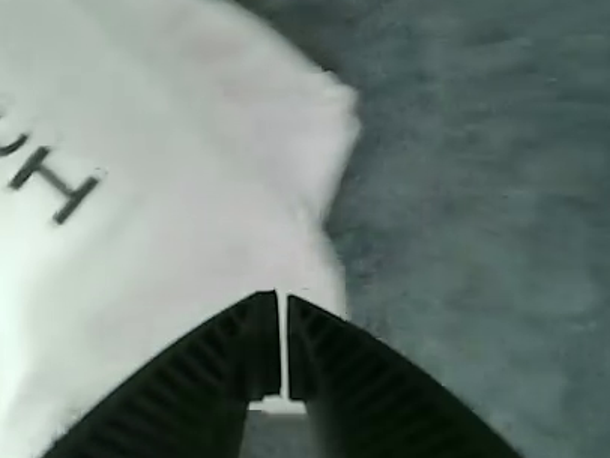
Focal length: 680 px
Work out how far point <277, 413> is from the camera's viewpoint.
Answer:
Approx. 21.1 cm
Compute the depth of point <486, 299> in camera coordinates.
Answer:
Approx. 19.8 cm
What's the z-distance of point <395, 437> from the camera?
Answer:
Approx. 9.3 cm
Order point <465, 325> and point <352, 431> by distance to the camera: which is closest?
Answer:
Point <352, 431>
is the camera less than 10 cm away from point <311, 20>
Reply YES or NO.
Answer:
NO
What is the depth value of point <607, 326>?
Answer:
Approx. 19.7 cm
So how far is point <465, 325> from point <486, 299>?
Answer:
Approx. 1.0 cm
